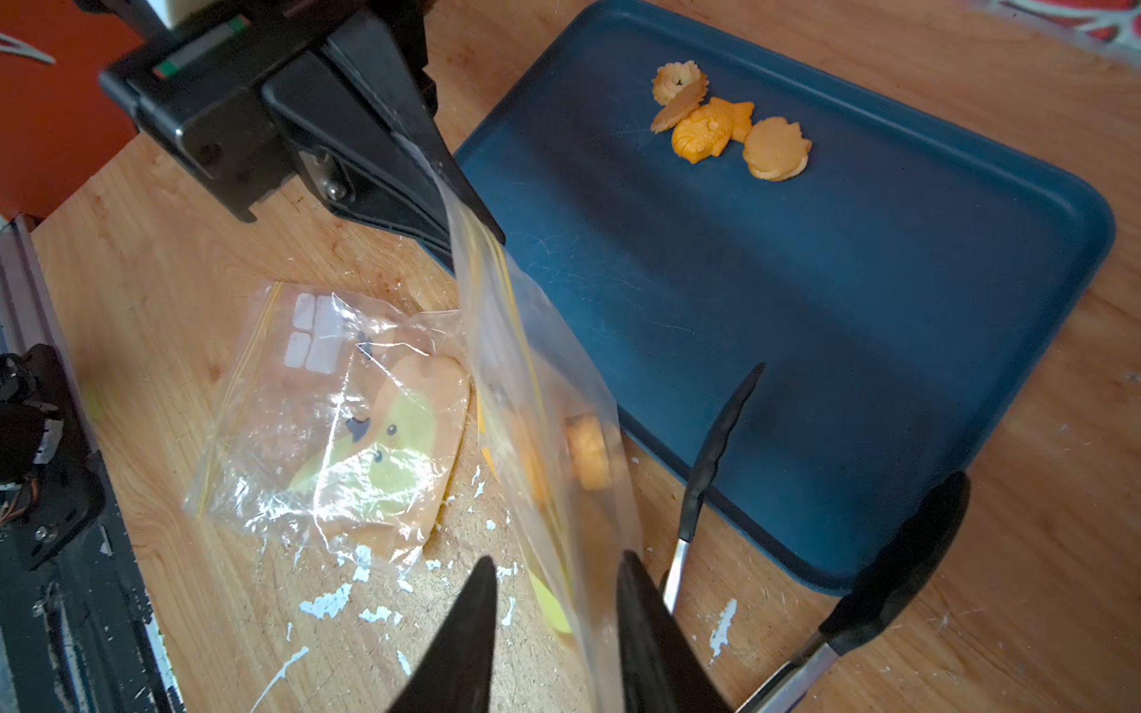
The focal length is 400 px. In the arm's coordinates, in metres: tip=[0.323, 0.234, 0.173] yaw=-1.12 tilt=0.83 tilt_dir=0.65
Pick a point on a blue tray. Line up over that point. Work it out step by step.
Blue tray: at (897, 273)
Going straight down, the gripper lands at: (613, 532)
Error right in the picture ≈ 0.179 m
Error up in the picture ≈ 0.140 m
Picture right, in the arm's axes = (cos(yaw), sin(yaw)) = (cos(-1.12), sin(-1.12)) = (0.436, -0.900)
Picture up, in the arm's axes = (-sin(yaw), cos(yaw)) = (0.900, 0.436)
Move = error right × picture right + error up × picture up = 0.179 × (0.436, -0.900) + 0.140 × (0.900, 0.436) = (0.204, -0.100) m
Goal = tip + move = (0.323, 0.234) + (0.204, -0.100) = (0.527, 0.134) m
Length of the move = √(0.204² + (-0.100)²) = 0.227 m
Lined up before moving (within 0.02 m)? 0.227 ≥ 0.02, so no
